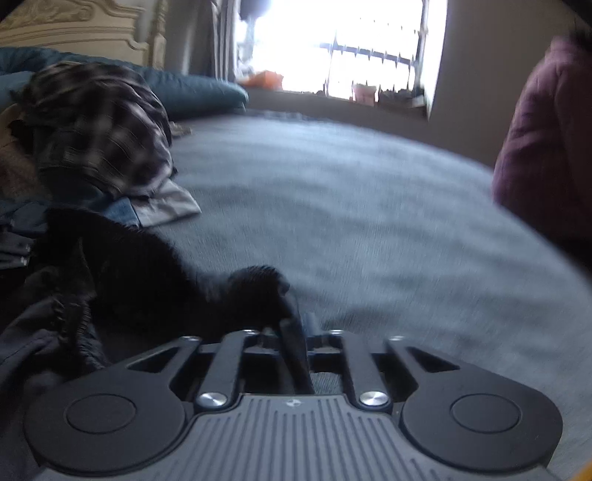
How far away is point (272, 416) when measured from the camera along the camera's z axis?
0.171 feet

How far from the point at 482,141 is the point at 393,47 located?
131.0 cm

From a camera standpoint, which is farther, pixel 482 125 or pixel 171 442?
pixel 482 125

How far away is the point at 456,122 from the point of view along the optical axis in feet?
4.847

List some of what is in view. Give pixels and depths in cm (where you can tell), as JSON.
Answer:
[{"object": "checked shirt", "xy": [99, 129], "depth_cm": 33.8}, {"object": "purple coat", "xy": [547, 147]}, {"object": "window", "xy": [340, 44]}, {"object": "blue pillow", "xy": [199, 92]}]

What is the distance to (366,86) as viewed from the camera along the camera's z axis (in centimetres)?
215.7

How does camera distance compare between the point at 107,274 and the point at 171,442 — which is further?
the point at 107,274

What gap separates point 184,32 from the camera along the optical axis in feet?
4.432

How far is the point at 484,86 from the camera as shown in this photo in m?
1.286

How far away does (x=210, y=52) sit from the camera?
4.959 feet

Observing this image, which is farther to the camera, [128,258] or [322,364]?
[128,258]

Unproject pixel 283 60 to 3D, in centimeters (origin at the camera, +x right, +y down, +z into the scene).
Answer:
(-8.4, -187.5, 220.6)

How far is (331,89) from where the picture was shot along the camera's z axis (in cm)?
225.4

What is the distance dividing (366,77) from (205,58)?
1.457 metres

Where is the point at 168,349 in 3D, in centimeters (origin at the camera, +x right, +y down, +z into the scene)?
(-4.0, 3.1, 7.9)

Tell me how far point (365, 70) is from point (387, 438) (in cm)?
277.8

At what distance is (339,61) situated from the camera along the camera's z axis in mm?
2118

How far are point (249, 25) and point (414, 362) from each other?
95.55 inches
